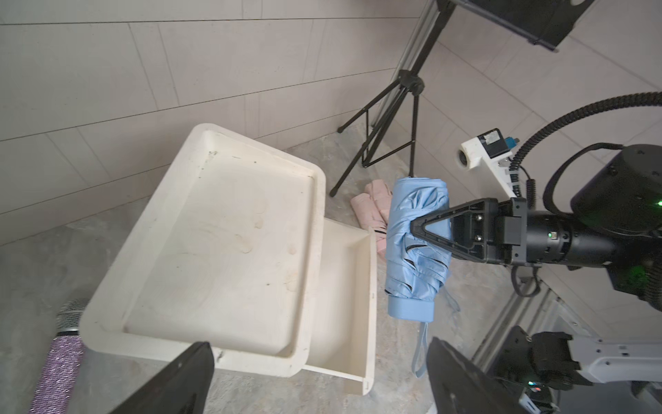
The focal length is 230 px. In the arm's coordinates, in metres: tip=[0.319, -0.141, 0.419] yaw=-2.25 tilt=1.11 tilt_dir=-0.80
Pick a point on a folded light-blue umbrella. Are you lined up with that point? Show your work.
Folded light-blue umbrella: at (415, 250)
Going straight down, the gripper lands at: (280, 375)
Offset right in the picture ≈ 0.147 m
Offset up in the picture ≈ 0.120 m
Picture right, in the arm's axes = (cos(yaw), sin(yaw)) = (cos(-2.25), sin(-2.25)) = (-0.628, -0.778)
Picture up, in the arm's axes = (-sin(yaw), cos(yaw)) = (0.778, -0.628)
Move = offset right · picture right + offset up · picture up = 0.147 · (-0.628, -0.778) + 0.120 · (0.778, -0.628) = (0.001, -0.190) m
New position = tip + move = (0.319, -0.141) + (0.001, -0.190) = (0.320, -0.331) m
Distance to move = √(0.001² + (-0.190)²) = 0.190 m
Lined up (within 0.02 m)? 0.190 ≥ 0.02, so no
